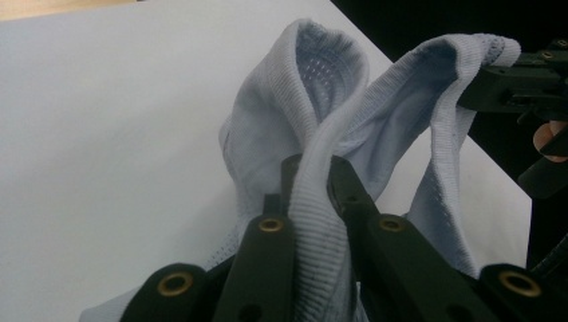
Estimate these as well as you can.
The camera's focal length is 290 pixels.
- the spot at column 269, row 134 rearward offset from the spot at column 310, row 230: 58 millimeters.
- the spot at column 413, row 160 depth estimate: 358 millimeters.
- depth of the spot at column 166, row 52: 263 millimeters.
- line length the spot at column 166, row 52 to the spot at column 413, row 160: 299 millimeters.
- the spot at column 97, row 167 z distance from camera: 192 millimeters.
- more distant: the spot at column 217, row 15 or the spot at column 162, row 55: The spot at column 217, row 15.
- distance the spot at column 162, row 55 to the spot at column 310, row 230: 241 millimeters.
